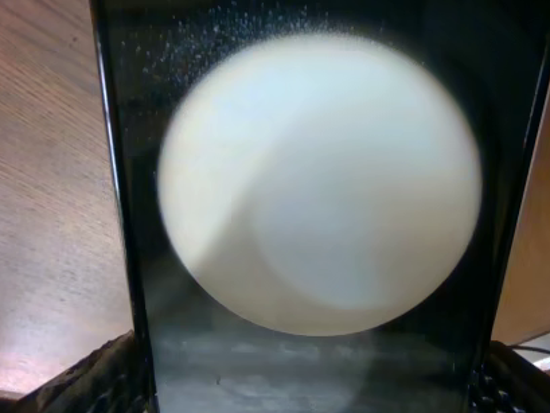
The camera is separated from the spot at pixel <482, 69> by 6.8 centimeters.
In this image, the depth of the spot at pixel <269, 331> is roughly 8.9 centimeters.
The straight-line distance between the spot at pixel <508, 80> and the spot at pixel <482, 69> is 0.5 centimeters.
